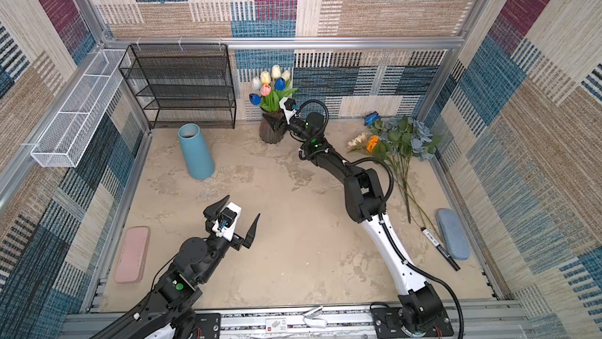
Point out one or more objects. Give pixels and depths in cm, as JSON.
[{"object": "teal cylindrical vase", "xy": [197, 155], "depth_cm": 96.6}, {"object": "black wire mesh shelf", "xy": [175, 86], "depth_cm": 113.0}, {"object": "white wire mesh basket", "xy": [102, 78], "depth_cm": 89.5}]
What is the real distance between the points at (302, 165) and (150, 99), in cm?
67.1
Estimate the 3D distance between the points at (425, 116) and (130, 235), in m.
1.241
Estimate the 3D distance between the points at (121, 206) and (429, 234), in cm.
105.6
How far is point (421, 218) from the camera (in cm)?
94.6
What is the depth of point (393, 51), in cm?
104.4
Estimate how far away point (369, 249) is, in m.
0.887
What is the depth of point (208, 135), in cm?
119.6
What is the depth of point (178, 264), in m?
0.562
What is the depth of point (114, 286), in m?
0.814
